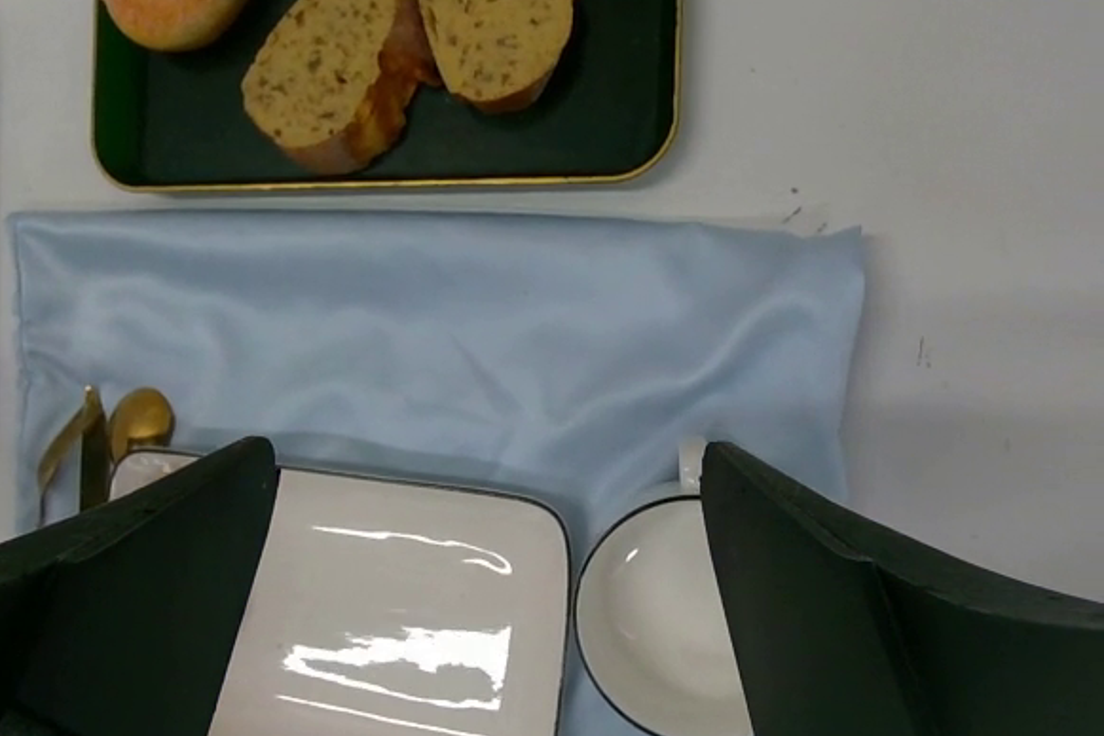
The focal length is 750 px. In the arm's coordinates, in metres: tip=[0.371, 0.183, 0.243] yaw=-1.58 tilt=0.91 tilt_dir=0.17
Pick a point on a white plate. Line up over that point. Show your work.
White plate: pixel (397, 659)
Going straight down, the gripper lands at: (607, 409)
Error right in the image ≈ -0.103 m
Error up in the image ≈ -0.125 m
Image right, in the arm's axes = (cos(yaw), sin(yaw)) = (cos(-1.58), sin(-1.58)) = (-0.009, -1.000)
Image up, in the arm's axes = (-sin(yaw), cos(yaw)) = (1.000, -0.009)
Move = error right × image right + error up × image up = -0.103 × (-0.009, -1.000) + (-0.125) × (1.000, -0.009) = (-0.124, 0.104) m
Goal = tip + move = (0.371, 0.183) + (-0.124, 0.104) = (0.247, 0.287) m
Distance to move = √((-0.124)² + 0.104²) = 0.162 m
Lined up before moving (within 0.02 m)? 0.162 ≥ 0.02, so no
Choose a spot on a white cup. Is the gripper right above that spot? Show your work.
White cup: pixel (651, 626)
Going straight down, the gripper lands at: (607, 409)
Error right in the image ≈ 0.021 m
Error up in the image ≈ -0.100 m
Image right, in the arm's axes = (cos(yaw), sin(yaw)) = (cos(-1.58), sin(-1.58)) = (-0.009, -1.000)
Image up, in the arm's axes = (-sin(yaw), cos(yaw)) = (1.000, -0.009)
Move = error right × image right + error up × image up = 0.021 × (-0.009, -1.000) + (-0.100) × (1.000, -0.009) = (-0.100, -0.020) m
Goal = tip + move = (0.371, 0.183) + (-0.100, -0.020) = (0.271, 0.163) m
Distance to move = √((-0.100)² + (-0.020)²) = 0.102 m
Lined up (within 0.02 m)? 0.102 ≥ 0.02, so no
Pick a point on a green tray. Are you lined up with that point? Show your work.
Green tray: pixel (175, 129)
Going straight down, the gripper lands at: (607, 409)
Error right in the image ≈ -0.240 m
Error up in the image ≈ 0.153 m
Image right, in the arm's axes = (cos(yaw), sin(yaw)) = (cos(-1.58), sin(-1.58)) = (-0.009, -1.000)
Image up, in the arm's axes = (-sin(yaw), cos(yaw)) = (1.000, -0.009)
Move = error right × image right + error up × image up = -0.240 × (-0.009, -1.000) + 0.153 × (1.000, -0.009) = (0.155, 0.239) m
Goal = tip + move = (0.371, 0.183) + (0.155, 0.239) = (0.526, 0.422) m
Distance to move = √(0.155² + 0.239²) = 0.285 m
Lined up (within 0.02 m)? 0.285 ≥ 0.02, so no
